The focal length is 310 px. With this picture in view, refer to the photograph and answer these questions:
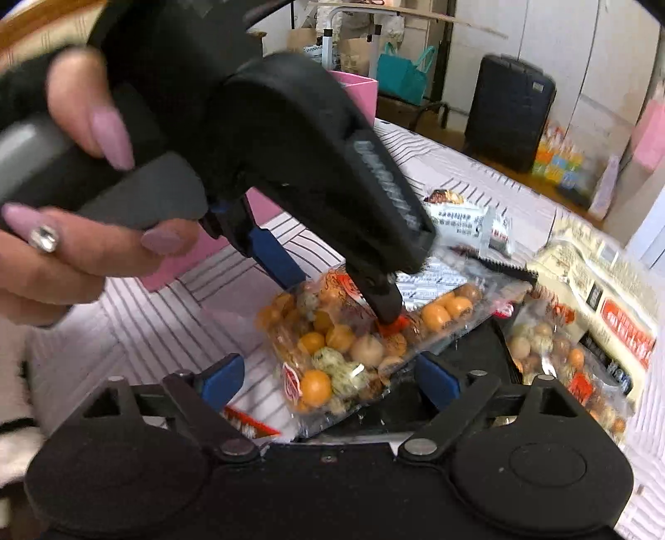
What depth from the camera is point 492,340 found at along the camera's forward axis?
180mm

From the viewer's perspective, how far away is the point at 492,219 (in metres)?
0.231

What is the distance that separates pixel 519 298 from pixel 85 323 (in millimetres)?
358

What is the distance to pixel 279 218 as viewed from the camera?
0.294 meters

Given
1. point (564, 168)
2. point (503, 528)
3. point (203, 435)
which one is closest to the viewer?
point (503, 528)

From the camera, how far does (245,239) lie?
0.173 metres

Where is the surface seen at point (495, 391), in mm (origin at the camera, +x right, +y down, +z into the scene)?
(50, 31, 80)

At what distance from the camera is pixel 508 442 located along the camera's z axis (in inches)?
2.01

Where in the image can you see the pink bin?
[357, 91]

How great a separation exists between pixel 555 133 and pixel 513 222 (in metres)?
1.389

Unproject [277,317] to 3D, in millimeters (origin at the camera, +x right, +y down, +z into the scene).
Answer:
(-32, 18, 189)

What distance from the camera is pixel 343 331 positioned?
0.167 meters

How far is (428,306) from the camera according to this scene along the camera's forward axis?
0.175 metres

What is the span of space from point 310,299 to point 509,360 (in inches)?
5.25

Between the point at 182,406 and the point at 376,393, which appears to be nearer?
the point at 182,406

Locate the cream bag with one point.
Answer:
(602,291)

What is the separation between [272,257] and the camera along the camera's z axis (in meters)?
0.189

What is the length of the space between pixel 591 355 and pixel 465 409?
0.193m

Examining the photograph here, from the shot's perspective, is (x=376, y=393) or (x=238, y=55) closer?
(x=238, y=55)
